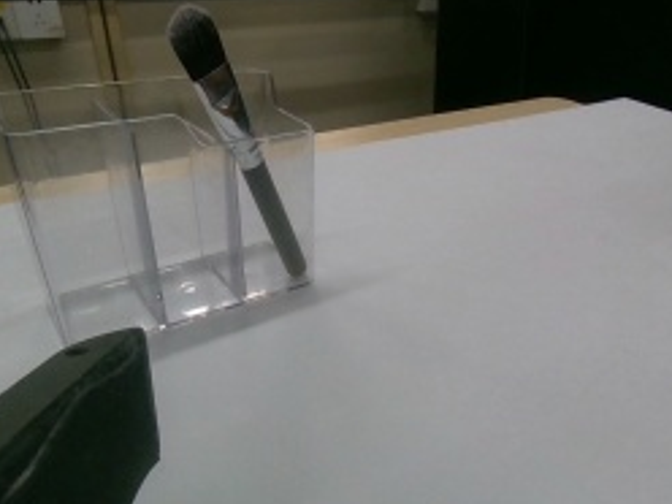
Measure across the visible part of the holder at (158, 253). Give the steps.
True span ≈ 12.6 cm
Edge pixels: (24, 219), (314, 176)
Span in pixels = √((314 - 24)² + (219 - 176)²) = 293 px
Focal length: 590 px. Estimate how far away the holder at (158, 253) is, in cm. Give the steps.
Distance from the camera = focal length · true span / span in pixels = 590 · 12.6 / 293 = 25.4 cm
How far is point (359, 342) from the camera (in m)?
0.28
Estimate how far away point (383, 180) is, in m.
0.45
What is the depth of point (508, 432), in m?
0.24
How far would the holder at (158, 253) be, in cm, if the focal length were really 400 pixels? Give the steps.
Distance from the camera = focal length · true span / span in pixels = 400 · 12.6 / 293 = 17.2 cm
